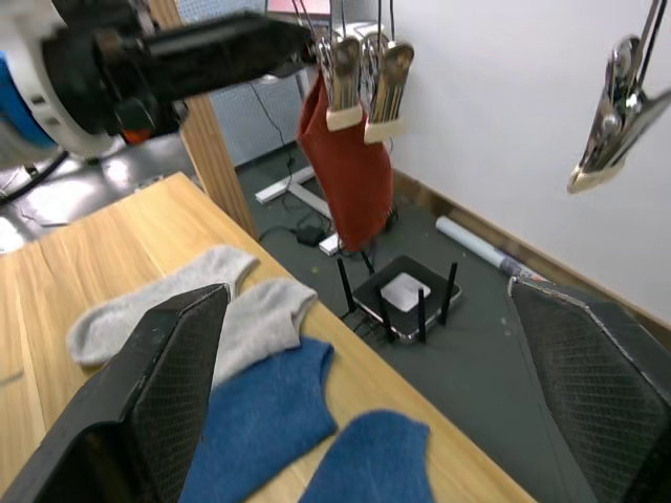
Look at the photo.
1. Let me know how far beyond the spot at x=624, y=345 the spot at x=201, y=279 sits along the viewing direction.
It's 345 mm farther away.
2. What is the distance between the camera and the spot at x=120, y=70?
Roughly 163 mm.
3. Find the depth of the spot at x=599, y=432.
The depth is 71 mm.
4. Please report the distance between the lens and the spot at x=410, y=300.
The depth is 1052 mm.
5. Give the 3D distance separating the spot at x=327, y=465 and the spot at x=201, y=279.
Roughly 229 mm in a straight line.
